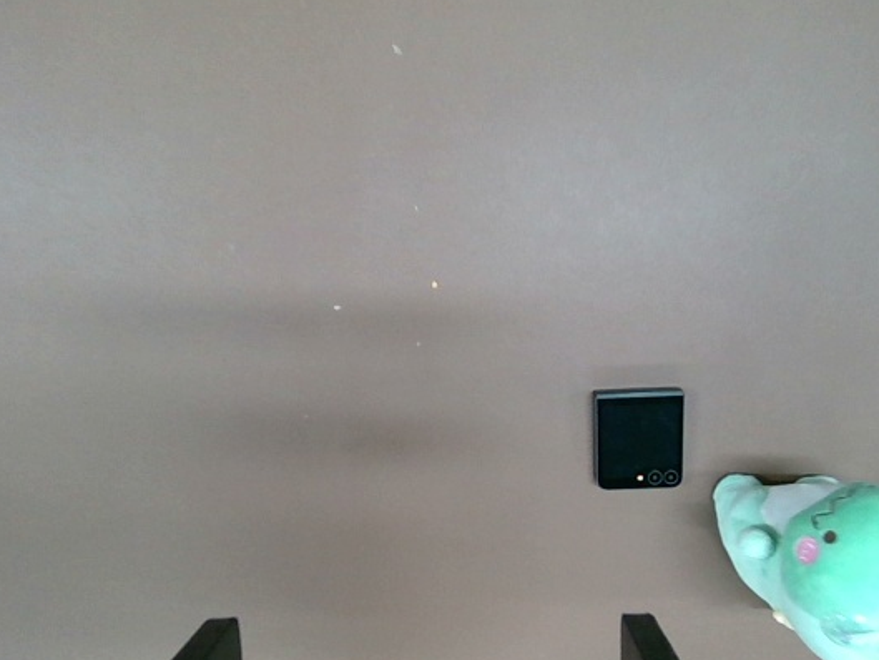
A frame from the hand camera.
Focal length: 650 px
the black phone how wide
Answer: 7.0 centimeters
How far off is the black phone from whoever took this picture?
Answer: 52.4 centimeters
How far are the black phone at column 638, row 419 and the plush at column 856, row 566 from each other?
Answer: 19.1 centimeters
